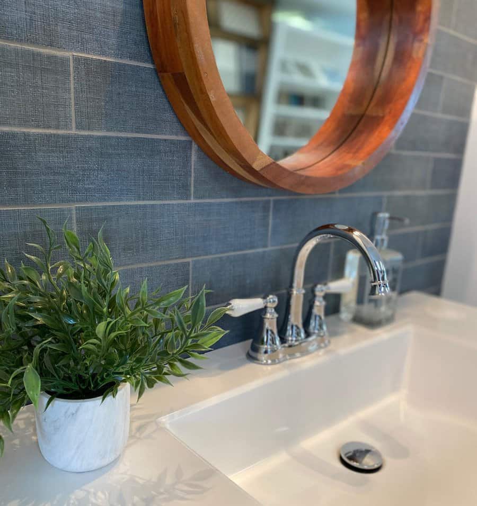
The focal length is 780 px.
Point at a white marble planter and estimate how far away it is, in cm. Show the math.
Location: (84, 431)
Endpoints: (38, 442), (128, 419)
Size in the image = √((128 − 38)² + (442 − 419)²) = 93 px
Real size ≈ 9.6 cm
Depth = focal length × real size / size in the image = 780 × 9.6 / 93 = 80.5 cm
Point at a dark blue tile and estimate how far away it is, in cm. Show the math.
Location: (176, 229)
Endpoints: (78, 229), (267, 227)
Size in the image = √((267 − 78)² + (229 − 227)²) = 189 px
Real size ≈ 23.9 cm
Depth = focal length × real size / size in the image = 780 × 23.9 / 189 = 98.6 cm
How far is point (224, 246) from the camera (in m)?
1.034
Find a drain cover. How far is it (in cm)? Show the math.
Location: (361, 457)
Endpoints: (339, 451), (382, 464)
Size in the image = √((382 − 339)² + (464 − 451)²) = 45 px
Real size ≈ 5.9 cm
Depth = focal length × real size / size in the image = 780 × 5.9 / 45 = 102.3 cm
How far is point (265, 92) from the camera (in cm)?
132.5
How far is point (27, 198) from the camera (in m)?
0.858
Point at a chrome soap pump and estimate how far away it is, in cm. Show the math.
Location: (361, 280)
Endpoints: (363, 323), (387, 213)
Size in the image = √((387 − 363)² + (323 − 213)²) = 113 px
Real size ≈ 17.3 cm
Depth = focal length × real size / size in the image = 780 × 17.3 / 113 = 119.4 cm
